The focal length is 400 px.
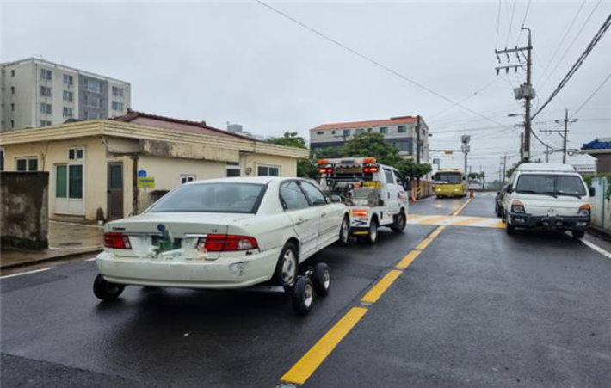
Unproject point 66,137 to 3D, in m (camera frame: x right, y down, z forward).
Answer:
(-8.32, -1.98, 13.95)

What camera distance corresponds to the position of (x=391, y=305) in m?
4.81

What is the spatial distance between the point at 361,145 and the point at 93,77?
5569cm

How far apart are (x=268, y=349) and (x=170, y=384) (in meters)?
0.89

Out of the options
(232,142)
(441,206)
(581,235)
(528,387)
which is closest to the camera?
(528,387)

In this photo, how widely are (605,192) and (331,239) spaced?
10175 mm

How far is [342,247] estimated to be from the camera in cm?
888

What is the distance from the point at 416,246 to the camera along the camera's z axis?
9188mm

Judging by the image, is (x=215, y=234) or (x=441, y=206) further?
(x=441, y=206)

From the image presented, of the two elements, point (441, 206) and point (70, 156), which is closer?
point (70, 156)

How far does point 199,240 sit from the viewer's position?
402cm

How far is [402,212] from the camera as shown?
11.6 metres

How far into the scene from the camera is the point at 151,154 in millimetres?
13594

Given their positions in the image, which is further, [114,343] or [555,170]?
[555,170]

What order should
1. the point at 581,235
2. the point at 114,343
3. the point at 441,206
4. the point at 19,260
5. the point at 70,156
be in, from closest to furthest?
the point at 114,343
the point at 19,260
the point at 581,235
the point at 70,156
the point at 441,206

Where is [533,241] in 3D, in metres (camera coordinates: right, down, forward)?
(5.79, 1.20, 10.14)

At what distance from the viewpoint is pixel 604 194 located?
12219 mm

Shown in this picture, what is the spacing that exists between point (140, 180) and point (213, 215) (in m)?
9.17

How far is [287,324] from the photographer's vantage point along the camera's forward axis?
4.16 m

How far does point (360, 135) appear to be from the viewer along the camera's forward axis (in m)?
42.8

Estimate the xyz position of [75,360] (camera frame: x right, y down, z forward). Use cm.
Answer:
(-195, 141, 339)

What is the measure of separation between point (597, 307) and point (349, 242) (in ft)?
17.2

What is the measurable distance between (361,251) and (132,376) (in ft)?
19.3
